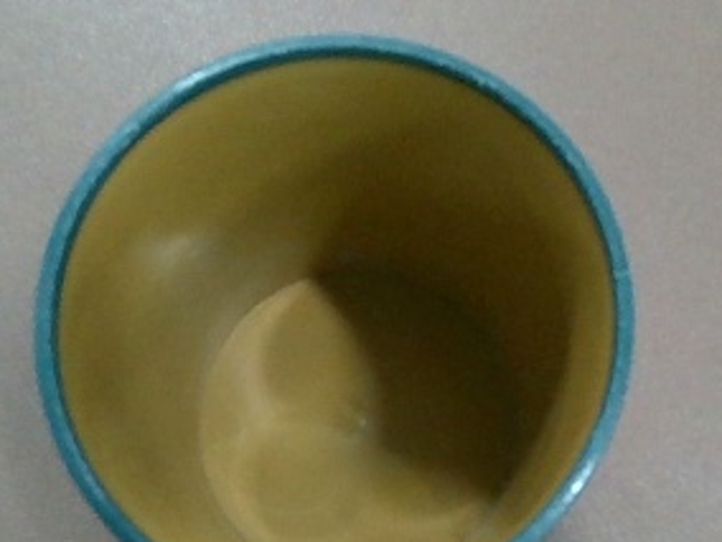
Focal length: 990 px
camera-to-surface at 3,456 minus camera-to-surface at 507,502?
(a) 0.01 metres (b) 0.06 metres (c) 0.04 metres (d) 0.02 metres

(c) 0.04 metres

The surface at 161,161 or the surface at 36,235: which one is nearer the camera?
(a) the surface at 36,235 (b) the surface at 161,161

(b) the surface at 161,161

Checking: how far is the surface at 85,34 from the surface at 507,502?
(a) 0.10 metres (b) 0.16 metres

(b) 0.16 metres

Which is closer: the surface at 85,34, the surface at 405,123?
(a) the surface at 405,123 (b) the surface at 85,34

(a) the surface at 405,123

